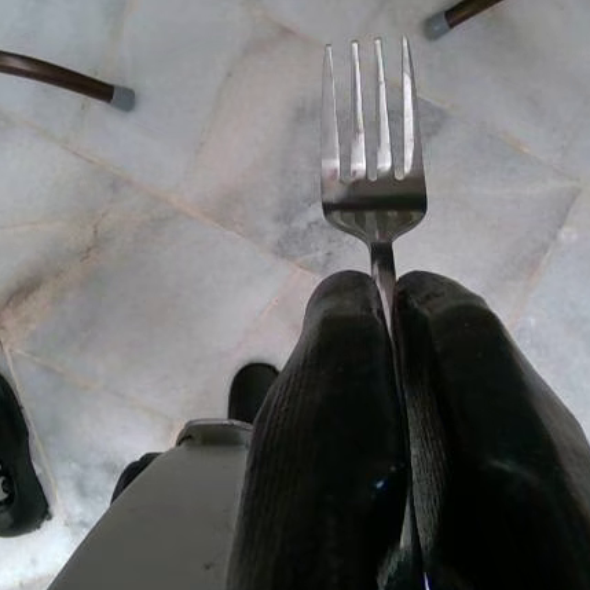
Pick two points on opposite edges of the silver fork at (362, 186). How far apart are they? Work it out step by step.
Real span: about 2.2 cm
Opposite edges: (320, 191), (423, 181)
Apparent span = sqrt((423 - 320)^2 + (191 - 181)^2) = 103 px
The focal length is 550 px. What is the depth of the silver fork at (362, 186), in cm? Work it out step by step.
Distance from the camera = focal length * real span / apparent span = 550 * 2.2 / 103 = 11.7 cm
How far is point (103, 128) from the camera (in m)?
0.67
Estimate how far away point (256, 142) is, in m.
0.67
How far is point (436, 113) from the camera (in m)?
0.66
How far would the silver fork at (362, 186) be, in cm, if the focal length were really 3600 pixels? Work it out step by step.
Distance from the camera = focal length * real span / apparent span = 3600 * 2.2 / 103 = 76.9 cm
